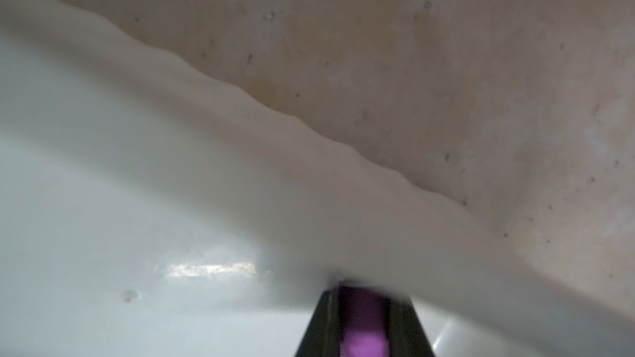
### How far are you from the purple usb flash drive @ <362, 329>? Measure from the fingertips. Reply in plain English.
The purple usb flash drive @ <362, 329> is located 12 mm from the end effector's fingertips.

